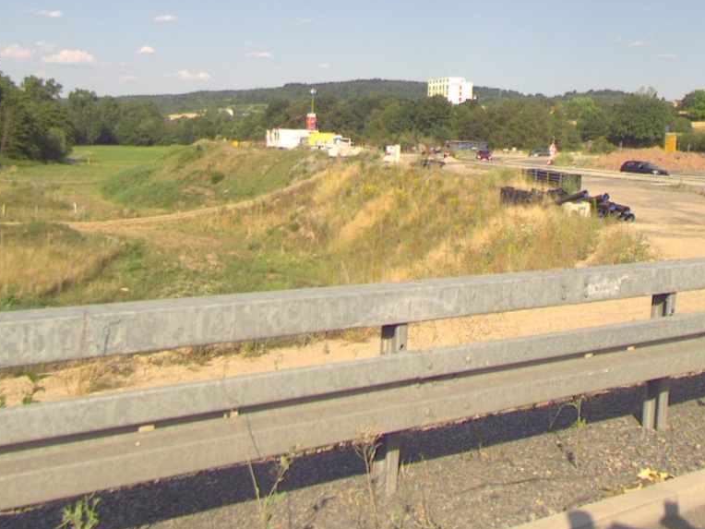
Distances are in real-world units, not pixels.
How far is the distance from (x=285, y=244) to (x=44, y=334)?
1486 inches

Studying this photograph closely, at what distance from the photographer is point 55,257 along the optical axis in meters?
63.2

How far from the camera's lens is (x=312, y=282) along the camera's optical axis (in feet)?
171

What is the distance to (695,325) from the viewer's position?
40.0 feet

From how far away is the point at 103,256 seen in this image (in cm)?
6164

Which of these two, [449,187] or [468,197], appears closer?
[468,197]

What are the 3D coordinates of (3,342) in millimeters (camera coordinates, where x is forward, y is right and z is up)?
(29592, -11227, -2364)

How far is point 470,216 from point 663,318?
33903mm

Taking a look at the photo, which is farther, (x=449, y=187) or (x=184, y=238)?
(x=184, y=238)

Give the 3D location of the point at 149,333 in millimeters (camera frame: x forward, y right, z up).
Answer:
(35270, -7766, -2503)

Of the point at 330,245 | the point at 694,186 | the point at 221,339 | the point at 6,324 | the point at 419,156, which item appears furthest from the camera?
the point at 419,156

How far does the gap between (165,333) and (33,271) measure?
884 inches

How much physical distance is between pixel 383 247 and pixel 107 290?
1720 centimetres

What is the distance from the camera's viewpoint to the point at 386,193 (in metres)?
73.0

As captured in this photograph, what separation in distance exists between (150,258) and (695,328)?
180 ft

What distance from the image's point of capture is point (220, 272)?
2384 inches

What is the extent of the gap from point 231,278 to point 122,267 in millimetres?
8168

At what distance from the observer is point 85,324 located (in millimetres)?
33920

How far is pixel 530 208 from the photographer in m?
40.7

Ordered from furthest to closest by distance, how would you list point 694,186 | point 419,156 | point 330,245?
point 419,156
point 330,245
point 694,186

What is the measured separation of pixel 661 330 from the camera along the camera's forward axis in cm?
1180

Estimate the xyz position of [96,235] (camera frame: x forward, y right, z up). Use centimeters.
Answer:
(7535, -2119, 232)
